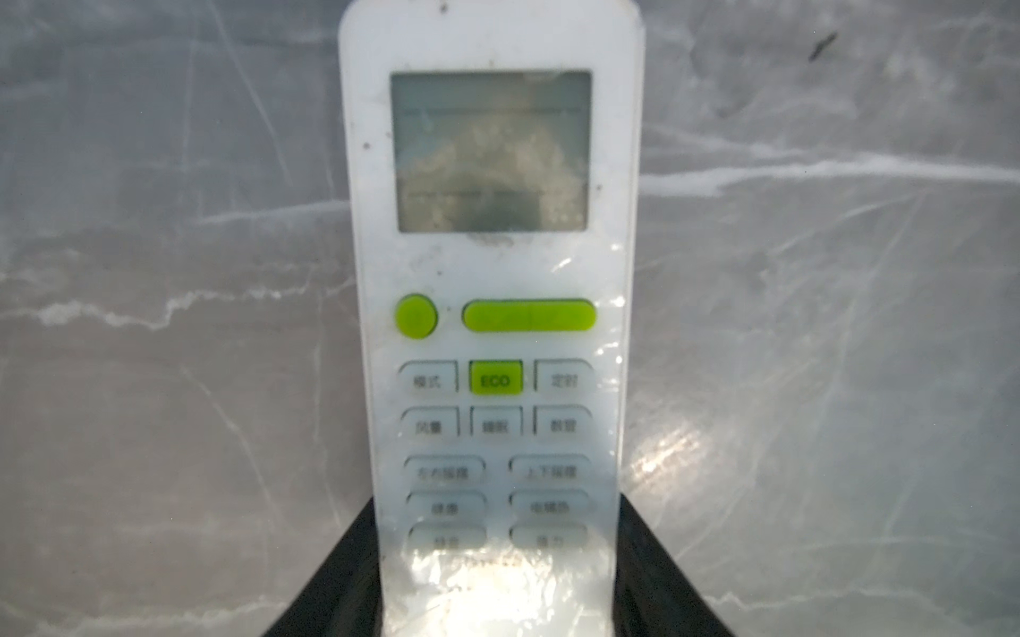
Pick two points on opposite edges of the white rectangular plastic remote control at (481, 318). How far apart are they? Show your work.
Physical size ≈ 5.1 cm
Edge pixels: (360, 318), (628, 318)
Size in the image = 628 − 360 = 268 px
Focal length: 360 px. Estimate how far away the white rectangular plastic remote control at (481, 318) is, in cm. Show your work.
Depth = focal length × physical size ÷ size in the image = 360 × 5.1 ÷ 268 = 6.9 cm
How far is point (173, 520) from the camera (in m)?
0.10
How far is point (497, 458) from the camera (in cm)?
7.3
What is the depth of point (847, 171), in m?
0.08
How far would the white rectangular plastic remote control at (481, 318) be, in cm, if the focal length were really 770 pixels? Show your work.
Depth = focal length × physical size ÷ size in the image = 770 × 5.1 ÷ 268 = 14.7 cm
